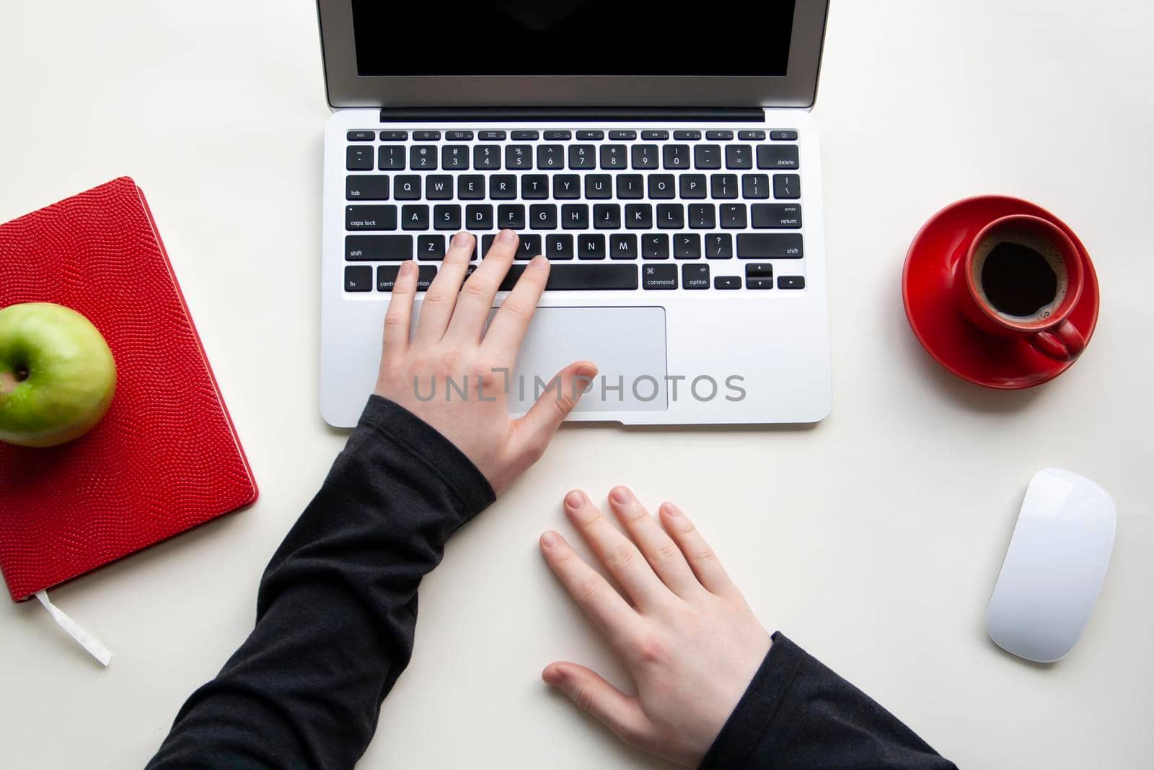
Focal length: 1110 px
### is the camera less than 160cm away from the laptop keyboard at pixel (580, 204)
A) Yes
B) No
A) Yes

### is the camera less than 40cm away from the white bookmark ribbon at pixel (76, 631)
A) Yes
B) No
B) No

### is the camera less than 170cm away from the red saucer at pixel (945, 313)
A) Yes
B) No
A) Yes

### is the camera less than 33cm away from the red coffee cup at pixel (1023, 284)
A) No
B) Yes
A) No

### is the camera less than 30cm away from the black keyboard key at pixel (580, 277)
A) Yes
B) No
B) No

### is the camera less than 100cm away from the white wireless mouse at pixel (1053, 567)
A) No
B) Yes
B) Yes

